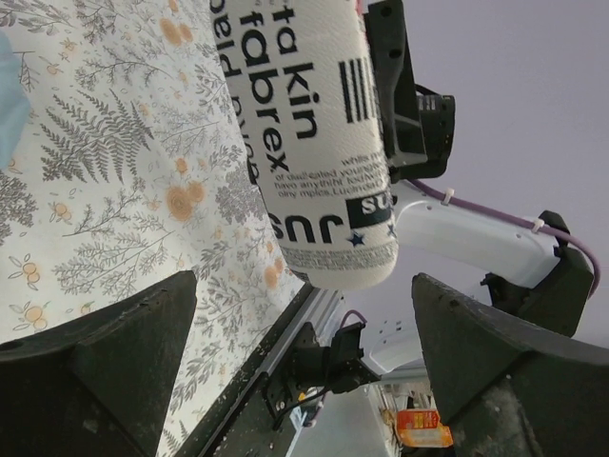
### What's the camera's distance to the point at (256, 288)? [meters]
The point at (256, 288) sits about 0.587 m away.

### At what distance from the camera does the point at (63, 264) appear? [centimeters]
It's 32.3 cm away.

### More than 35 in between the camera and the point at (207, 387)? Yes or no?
No

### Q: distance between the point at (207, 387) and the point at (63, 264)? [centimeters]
Just about 22.1 cm.

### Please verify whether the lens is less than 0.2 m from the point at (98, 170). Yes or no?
No

